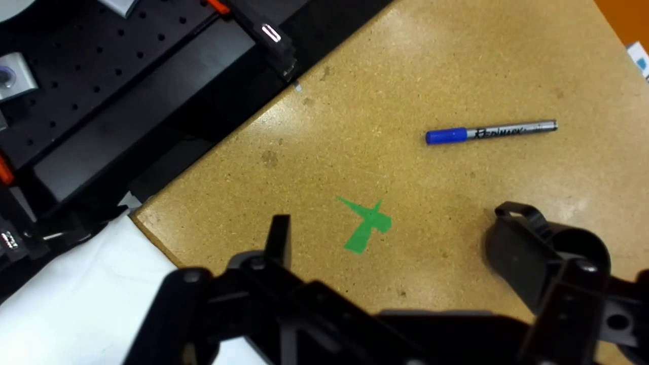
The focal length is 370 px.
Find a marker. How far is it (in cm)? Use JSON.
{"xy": [444, 136], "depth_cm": 44.5}
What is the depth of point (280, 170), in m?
0.438
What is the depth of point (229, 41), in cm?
36.1
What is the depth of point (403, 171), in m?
0.454
